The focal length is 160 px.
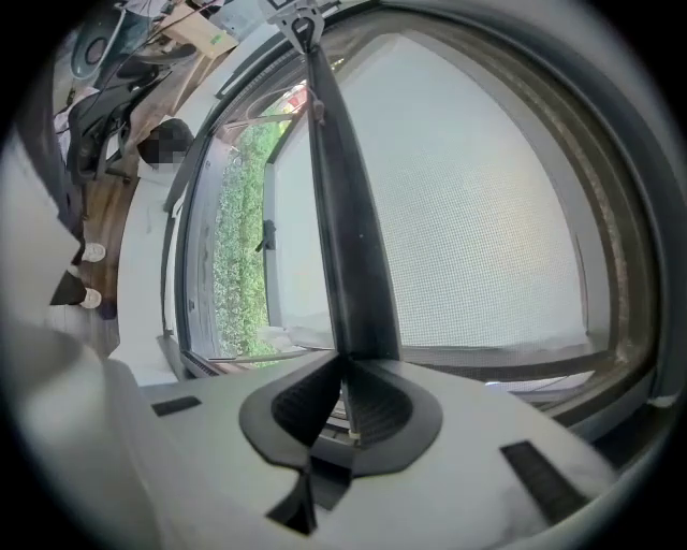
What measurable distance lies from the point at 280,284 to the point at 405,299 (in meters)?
0.47

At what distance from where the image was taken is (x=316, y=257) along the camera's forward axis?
416mm

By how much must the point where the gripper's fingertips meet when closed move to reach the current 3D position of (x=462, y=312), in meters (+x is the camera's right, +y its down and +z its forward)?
(0.169, 0.003, 0.084)

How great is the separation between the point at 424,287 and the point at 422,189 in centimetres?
15.6

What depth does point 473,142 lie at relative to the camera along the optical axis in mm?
164

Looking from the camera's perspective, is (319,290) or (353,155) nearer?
(353,155)

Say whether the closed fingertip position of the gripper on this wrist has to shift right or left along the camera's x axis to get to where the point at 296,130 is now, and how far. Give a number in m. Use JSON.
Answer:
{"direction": "left", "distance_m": 0.185}

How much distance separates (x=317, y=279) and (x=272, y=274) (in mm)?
278

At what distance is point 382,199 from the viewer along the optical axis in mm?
281

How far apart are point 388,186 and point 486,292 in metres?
0.24

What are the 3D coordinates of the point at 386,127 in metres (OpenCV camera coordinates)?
(0.089, -0.301, 0.266)

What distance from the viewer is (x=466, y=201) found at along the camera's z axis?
18.6 centimetres

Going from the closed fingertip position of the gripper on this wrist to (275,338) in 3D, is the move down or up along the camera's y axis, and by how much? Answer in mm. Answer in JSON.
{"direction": "down", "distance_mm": 110}

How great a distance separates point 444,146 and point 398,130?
10.7cm

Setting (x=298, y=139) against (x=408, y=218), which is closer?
(x=408, y=218)

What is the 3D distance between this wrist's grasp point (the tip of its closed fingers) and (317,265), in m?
0.32

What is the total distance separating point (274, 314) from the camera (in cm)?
57.1

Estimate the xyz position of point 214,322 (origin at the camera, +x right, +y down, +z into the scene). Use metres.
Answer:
(-0.413, 0.163, 0.419)

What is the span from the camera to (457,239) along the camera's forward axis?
0.20m

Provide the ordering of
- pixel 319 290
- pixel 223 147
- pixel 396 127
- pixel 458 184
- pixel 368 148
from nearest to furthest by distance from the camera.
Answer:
1. pixel 458 184
2. pixel 396 127
3. pixel 368 148
4. pixel 319 290
5. pixel 223 147

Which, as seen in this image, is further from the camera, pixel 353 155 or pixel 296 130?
pixel 296 130

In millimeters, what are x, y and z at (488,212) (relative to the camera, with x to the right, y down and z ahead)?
(192, -79, 165)

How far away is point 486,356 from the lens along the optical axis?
0.15 meters

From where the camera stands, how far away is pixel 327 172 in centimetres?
10.8

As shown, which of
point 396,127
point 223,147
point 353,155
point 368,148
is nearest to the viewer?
point 353,155

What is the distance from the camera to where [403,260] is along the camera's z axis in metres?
0.26

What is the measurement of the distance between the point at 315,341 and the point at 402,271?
0.694 feet
